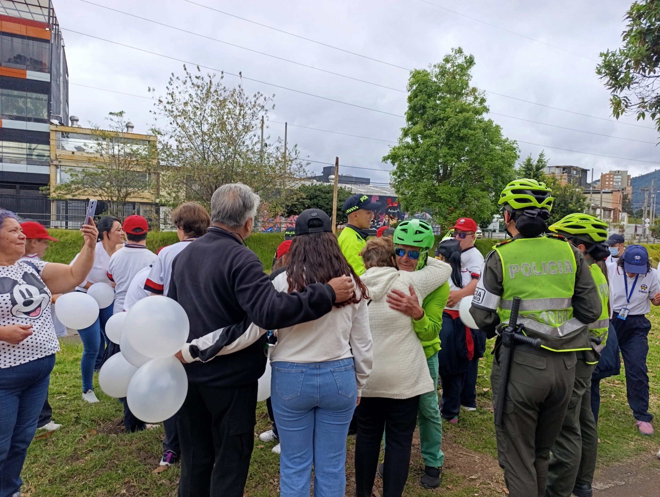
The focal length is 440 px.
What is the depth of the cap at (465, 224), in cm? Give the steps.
Edges: (453, 225), (477, 228)
True span ~ 20.5 cm
Span in pixels = sqrt((477 - 453)**2 + (228 - 225)**2) = 24 px
Distance = focal length * true span / span in pixels = 440 * 20.5 / 24 = 375.8 cm
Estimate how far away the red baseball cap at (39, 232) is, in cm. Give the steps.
Edges: (20, 224), (58, 240)
True span ~ 31.5 cm
Span in pixels = sqrt((58 - 20)**2 + (240 - 224)**2) = 41 px
Distance = focal length * true span / span in pixels = 440 * 31.5 / 41 = 338.0 cm
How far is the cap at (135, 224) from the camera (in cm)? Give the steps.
Edges: (122, 224), (148, 224)
True span ~ 20.0 cm
Span in pixels = 148 - 122 = 26 px
Distance = focal length * true span / span in pixels = 440 * 20.0 / 26 = 338.5 cm
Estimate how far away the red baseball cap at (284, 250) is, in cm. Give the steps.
Edges: (292, 239), (276, 259)
True span ~ 17.7 cm
Span in pixels = sqrt((292 - 276)**2 + (259 - 239)**2) = 26 px
Distance = focal length * true span / span in pixels = 440 * 17.7 / 26 = 299.5 cm
